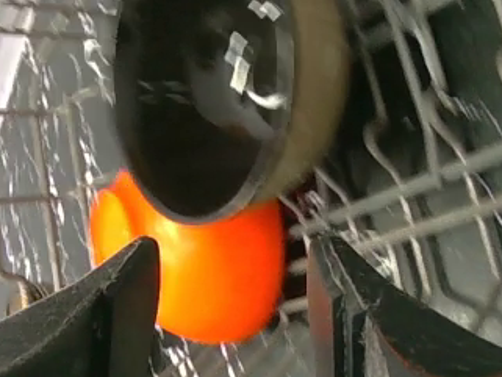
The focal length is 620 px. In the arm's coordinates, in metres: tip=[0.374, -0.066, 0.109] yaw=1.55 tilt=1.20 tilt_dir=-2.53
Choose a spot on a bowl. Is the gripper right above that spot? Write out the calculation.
Bowl: at (232, 53)
Going straight down, the gripper lands at: (475, 224)
Error right in the image ≈ -0.082 m
Error up in the image ≈ 0.063 m
Image right, in the arm's axes = (cos(yaw), sin(yaw)) = (cos(1.55), sin(1.55)) = (0.021, 1.000)
Image up, in the arm's axes = (-sin(yaw), cos(yaw)) = (-1.000, 0.021)
Move = error right × image right + error up × image up = -0.082 × (0.021, 1.000) + 0.063 × (-1.000, 0.021) = (-0.065, -0.081) m
Goal = tip + move = (0.374, -0.066) + (-0.065, -0.081) = (0.309, -0.147) m
Length of the move = √((-0.065)² + (-0.081)²) = 0.104 m
Lined up (within 0.02 m)? 0.104 ≥ 0.02, so no
